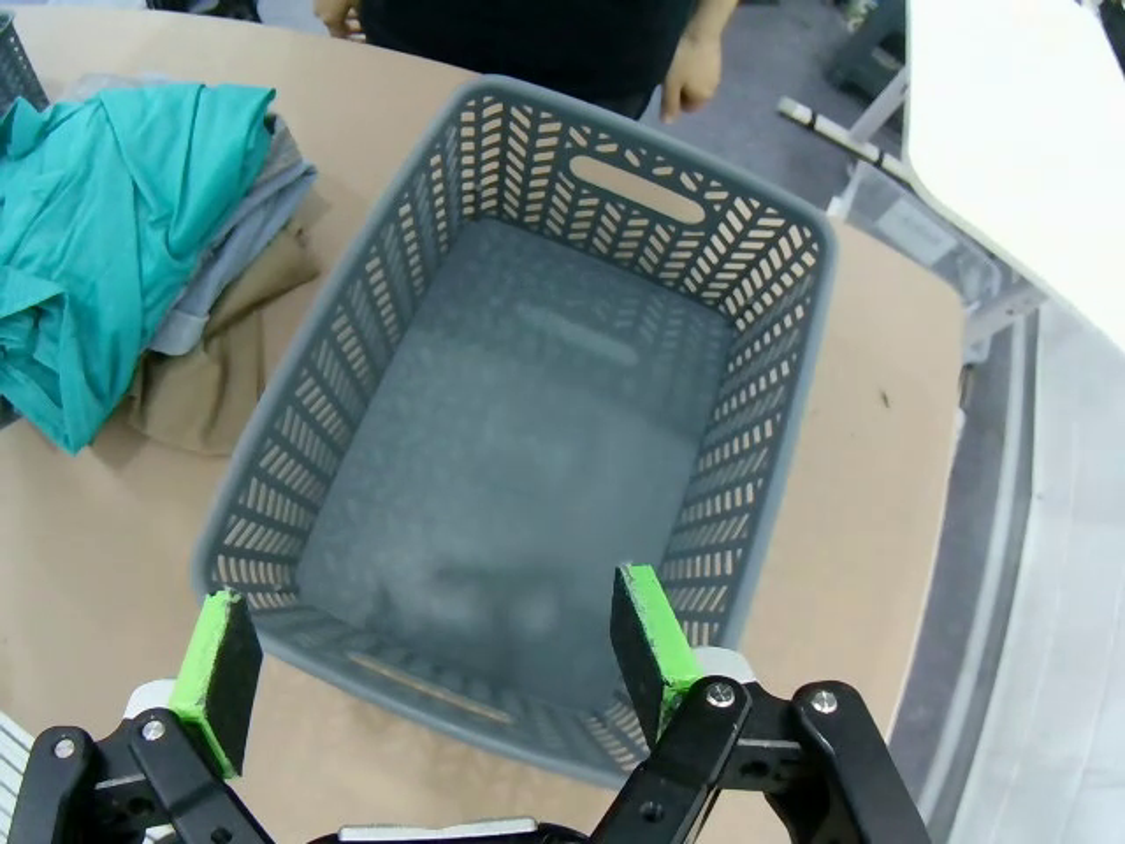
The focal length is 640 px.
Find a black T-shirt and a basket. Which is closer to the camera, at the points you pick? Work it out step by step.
Black T-shirt: at (584, 48), depth ≈ 49.9 cm
Basket: at (540, 385), depth ≈ 40.7 cm
Comparison: 40.7 < 49.9
Closer: basket
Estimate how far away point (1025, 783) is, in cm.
94.7
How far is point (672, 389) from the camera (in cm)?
42.0
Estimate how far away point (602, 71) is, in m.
0.530
